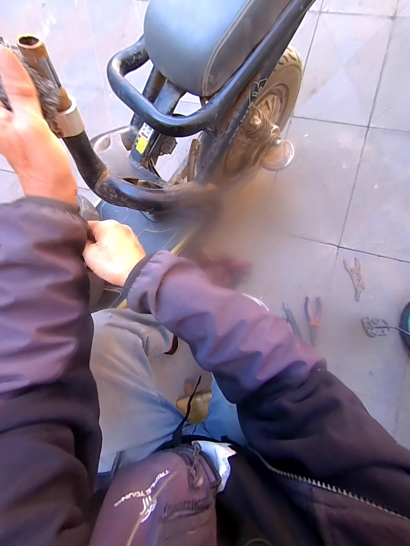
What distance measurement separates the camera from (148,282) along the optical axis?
0.228 metres

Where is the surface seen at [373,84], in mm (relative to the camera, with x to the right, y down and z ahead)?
(616, -690, 748)

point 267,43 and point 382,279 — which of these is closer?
point 267,43

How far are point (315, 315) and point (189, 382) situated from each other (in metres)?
0.523

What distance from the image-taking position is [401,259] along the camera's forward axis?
73.6cm

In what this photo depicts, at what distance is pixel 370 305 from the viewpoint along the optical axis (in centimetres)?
70.8

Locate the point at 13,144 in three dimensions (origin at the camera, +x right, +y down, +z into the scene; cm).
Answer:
(-17.7, -11.9, 18.9)

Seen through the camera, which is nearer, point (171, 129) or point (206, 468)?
point (206, 468)

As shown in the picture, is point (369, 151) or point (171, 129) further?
point (369, 151)

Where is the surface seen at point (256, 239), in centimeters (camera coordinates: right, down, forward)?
(20.4, -13.2, 80.8)

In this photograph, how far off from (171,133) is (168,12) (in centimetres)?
13.3

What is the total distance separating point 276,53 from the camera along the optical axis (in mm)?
289

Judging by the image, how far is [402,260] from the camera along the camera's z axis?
28.96 inches

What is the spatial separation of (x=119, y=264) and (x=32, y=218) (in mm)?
90

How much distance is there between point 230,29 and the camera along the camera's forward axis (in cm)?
24.6

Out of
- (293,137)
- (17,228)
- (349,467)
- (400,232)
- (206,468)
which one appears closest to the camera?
(349,467)

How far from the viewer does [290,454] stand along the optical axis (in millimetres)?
191

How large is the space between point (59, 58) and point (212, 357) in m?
1.583

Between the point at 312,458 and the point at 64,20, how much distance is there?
5.954ft

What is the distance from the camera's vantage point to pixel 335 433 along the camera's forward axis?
0.184 m

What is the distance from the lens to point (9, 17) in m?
1.027

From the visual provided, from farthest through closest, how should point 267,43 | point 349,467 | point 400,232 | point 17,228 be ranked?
point 400,232, point 267,43, point 17,228, point 349,467

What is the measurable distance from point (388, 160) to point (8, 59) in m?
1.052
